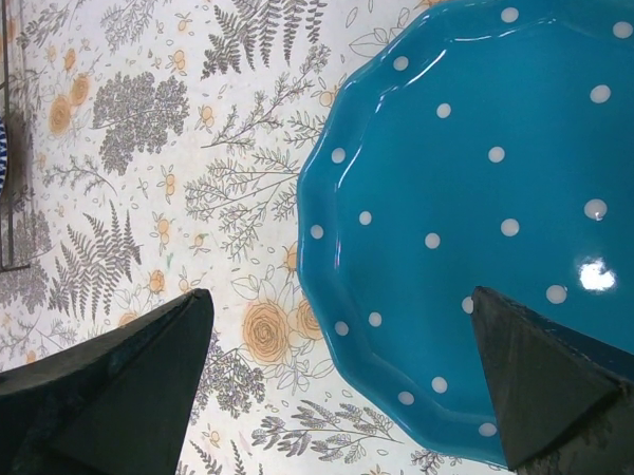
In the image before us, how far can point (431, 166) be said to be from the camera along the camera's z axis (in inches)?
8.29

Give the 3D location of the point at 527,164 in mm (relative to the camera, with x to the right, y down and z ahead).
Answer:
(89, -31, 187)

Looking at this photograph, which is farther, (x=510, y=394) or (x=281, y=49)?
(x=281, y=49)

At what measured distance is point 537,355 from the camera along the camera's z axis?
0.313 ft

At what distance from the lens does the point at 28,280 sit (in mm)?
489

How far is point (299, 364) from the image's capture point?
28.4cm

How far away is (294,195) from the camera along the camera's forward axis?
291mm

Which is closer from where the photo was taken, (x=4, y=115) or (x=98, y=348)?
(x=98, y=348)

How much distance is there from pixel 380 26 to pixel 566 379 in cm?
22.9

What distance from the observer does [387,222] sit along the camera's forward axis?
0.731ft

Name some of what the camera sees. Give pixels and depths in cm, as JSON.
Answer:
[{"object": "blue dotted plate", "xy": [546, 172], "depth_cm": 18.2}]

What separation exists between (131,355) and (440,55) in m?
0.182

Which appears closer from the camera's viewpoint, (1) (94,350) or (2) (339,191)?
(1) (94,350)

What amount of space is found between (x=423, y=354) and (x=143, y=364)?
0.143 meters

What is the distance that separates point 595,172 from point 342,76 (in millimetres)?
154

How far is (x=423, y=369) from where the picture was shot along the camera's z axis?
0.689ft

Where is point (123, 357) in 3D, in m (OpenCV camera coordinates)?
(-0.038, 0.024, 0.092)

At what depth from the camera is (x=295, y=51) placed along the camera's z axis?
0.294m
